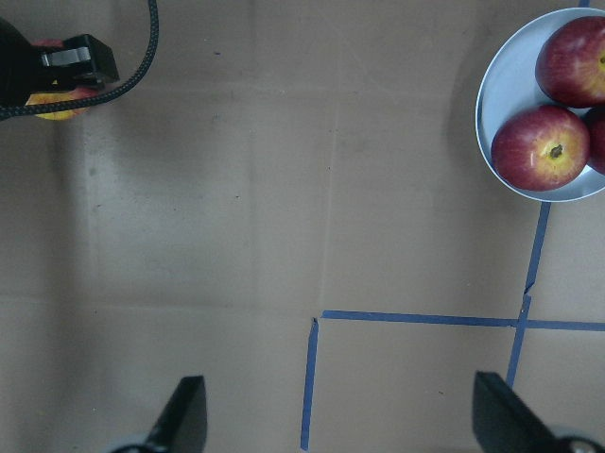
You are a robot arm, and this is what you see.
Query: Which side of centre would the plate at <509, 90> appear on in a copy of this photo wrongly mirrored left-to-right once, right or left?
Result: Left.
Query: Which side of the image, left or right, is nearer to the dark apple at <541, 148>?
Result: Right.
